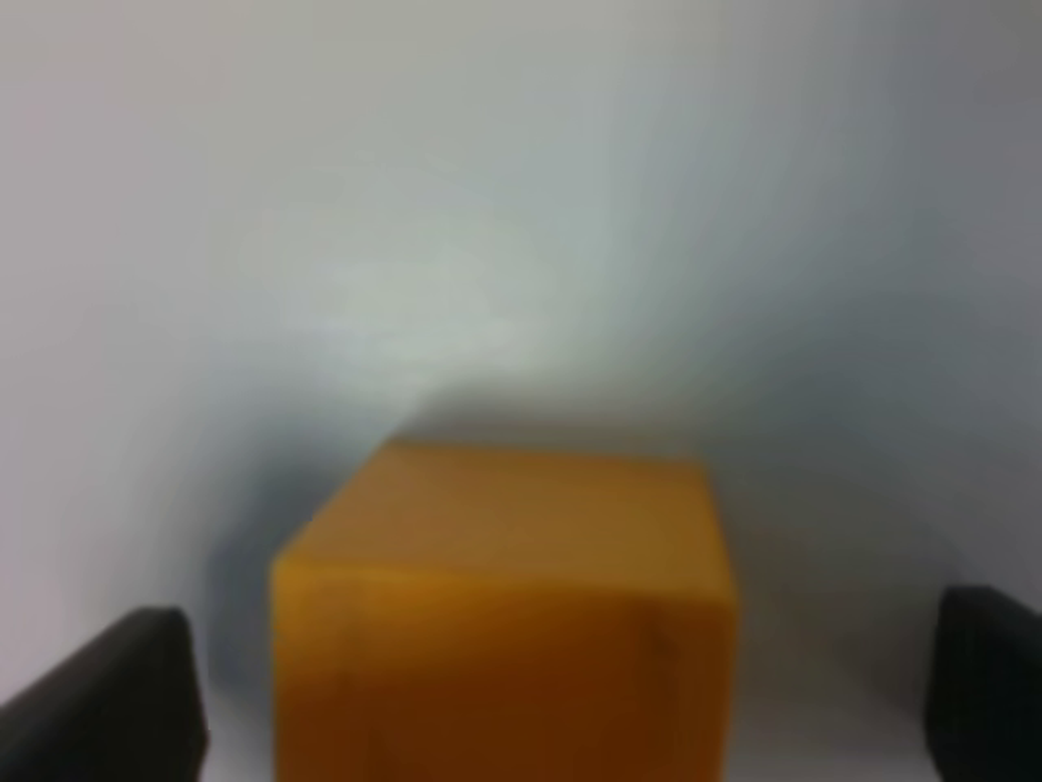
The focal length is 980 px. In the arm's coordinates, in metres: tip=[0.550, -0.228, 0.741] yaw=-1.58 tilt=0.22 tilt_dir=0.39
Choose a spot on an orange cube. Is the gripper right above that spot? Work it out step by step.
Orange cube: pixel (507, 603)
Spot straight below the gripper: (555, 649)
Gap right in the image ≈ -0.003 m
Gap up in the image ≈ 0.019 m
Image right, in the arm's axes = (cos(yaw), sin(yaw)) = (cos(-1.58), sin(-1.58)) = (-0.009, -1.000)
Image up, in the arm's axes = (-sin(yaw), cos(yaw)) = (1.000, -0.009)
Move = gap right × image right + gap up × image up = -0.003 × (-0.009, -1.000) + 0.019 × (1.000, -0.009) = (0.019, 0.003) m
Target = tip + move = (0.550, -0.228) + (0.019, 0.003) = (0.569, -0.225) m
Distance to move = √(0.019² + 0.003²) = 0.019 m
Lined up (within 0.02 m)? 0.019 < 0.02, so yes
